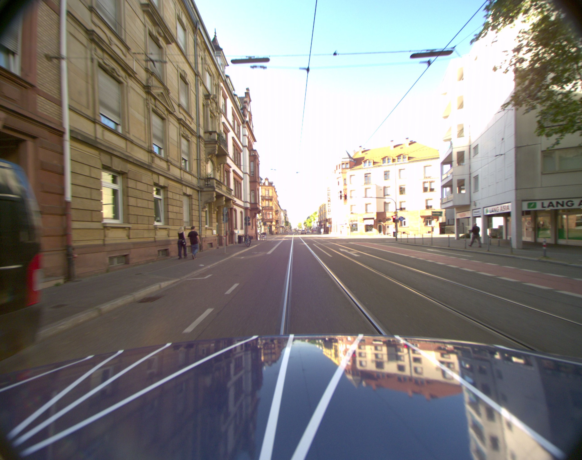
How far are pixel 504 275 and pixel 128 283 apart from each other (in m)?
12.7

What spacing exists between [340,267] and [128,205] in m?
9.29

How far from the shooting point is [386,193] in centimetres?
4576

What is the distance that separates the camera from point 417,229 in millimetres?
43295

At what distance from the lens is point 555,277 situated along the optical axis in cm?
677

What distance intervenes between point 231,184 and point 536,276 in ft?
75.3

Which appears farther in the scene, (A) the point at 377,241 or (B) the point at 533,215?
(A) the point at 377,241

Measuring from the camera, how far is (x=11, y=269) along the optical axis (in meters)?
2.17

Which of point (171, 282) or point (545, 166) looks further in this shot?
point (545, 166)

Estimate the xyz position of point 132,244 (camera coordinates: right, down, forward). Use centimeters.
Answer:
(-682, 53, 873)

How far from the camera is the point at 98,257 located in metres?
7.15

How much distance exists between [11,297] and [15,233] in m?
0.67

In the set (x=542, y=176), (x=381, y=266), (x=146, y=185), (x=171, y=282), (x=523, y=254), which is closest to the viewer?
(x=171, y=282)

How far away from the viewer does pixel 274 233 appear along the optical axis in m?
68.7

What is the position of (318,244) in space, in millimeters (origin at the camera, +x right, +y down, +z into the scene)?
(2892, 1292, 22171)

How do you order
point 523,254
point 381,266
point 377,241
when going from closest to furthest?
point 381,266
point 523,254
point 377,241

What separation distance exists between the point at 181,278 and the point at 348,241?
21.7 m

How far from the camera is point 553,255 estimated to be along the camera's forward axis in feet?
36.8

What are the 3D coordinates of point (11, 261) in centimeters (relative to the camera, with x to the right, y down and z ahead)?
(-290, 30, 211)

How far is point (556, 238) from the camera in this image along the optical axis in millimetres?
15962

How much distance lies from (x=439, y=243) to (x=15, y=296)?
2552 centimetres

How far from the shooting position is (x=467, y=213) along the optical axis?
21.2 meters

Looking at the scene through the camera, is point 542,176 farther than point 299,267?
Yes
